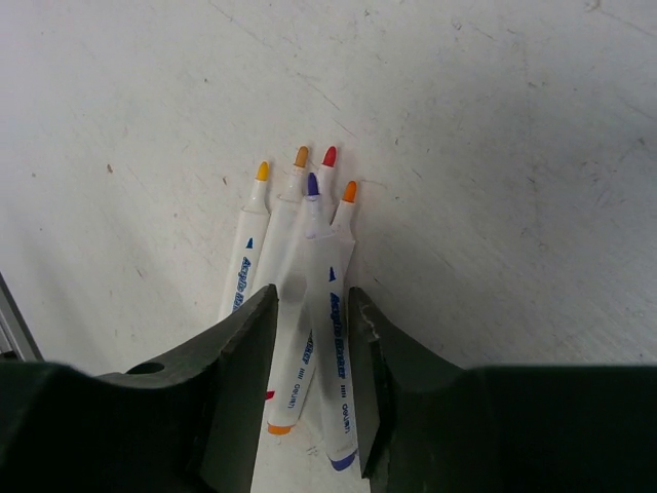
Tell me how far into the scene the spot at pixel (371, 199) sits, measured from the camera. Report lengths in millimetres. 143 millimeters or so.
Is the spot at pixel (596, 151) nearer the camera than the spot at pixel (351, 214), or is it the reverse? The closer one is the spot at pixel (596, 151).
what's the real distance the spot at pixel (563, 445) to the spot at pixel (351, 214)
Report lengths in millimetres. I'd say 119 millimeters.
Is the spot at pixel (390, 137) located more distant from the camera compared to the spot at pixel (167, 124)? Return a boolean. False
